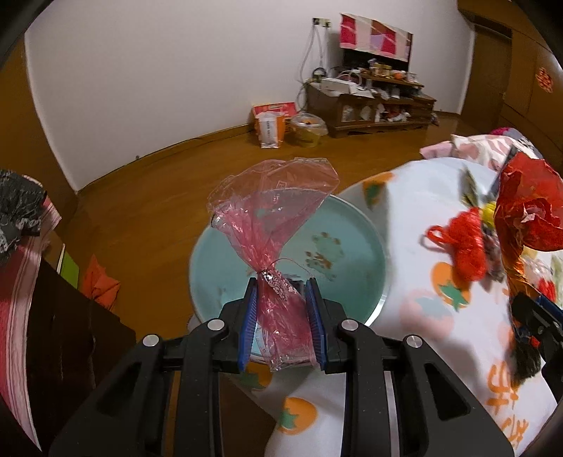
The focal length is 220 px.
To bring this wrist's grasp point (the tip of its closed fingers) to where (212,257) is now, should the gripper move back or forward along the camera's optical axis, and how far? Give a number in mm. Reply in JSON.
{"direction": "forward", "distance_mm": 138}

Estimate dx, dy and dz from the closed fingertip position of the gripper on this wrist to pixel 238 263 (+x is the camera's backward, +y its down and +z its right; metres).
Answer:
(-0.203, 0.016, -0.068)

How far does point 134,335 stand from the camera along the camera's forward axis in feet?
2.199

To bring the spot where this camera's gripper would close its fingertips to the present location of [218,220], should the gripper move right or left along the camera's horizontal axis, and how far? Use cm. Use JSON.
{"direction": "left", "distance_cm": 3.4}

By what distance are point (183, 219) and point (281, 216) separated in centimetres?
117.3

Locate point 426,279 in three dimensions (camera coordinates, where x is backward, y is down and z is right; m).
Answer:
(-0.185, 0.050, 0.150)

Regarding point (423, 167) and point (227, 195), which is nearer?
point (227, 195)

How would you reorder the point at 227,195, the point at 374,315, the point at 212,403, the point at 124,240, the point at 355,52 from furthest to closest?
the point at 355,52 → the point at 124,240 → the point at 374,315 → the point at 227,195 → the point at 212,403

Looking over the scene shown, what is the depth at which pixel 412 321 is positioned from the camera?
16.1cm

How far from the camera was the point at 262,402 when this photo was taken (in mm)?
317

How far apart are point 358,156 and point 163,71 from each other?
65.15 inches

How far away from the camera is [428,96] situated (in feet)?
5.552

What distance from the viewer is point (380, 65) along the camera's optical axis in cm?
135.3

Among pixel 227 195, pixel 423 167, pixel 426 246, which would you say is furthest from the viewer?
pixel 423 167

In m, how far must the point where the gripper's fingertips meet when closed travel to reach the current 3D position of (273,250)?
0.034

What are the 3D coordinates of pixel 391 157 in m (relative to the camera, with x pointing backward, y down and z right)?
(-1.497, -0.585, 0.864)

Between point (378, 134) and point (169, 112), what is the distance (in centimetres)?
185.8

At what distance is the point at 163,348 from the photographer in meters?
0.063

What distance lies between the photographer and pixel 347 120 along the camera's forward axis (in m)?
1.587

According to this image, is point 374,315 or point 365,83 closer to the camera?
point 374,315

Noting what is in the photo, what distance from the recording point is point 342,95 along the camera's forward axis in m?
1.370

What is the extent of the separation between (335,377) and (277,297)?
13.5 cm

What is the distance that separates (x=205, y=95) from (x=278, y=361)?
6.179ft

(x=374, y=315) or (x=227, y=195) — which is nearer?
(x=227, y=195)

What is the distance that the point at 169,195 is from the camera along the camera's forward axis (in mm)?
1287

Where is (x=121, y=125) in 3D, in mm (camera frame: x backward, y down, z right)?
(-1270, -876, -1326)

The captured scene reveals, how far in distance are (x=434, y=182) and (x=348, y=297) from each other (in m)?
0.238
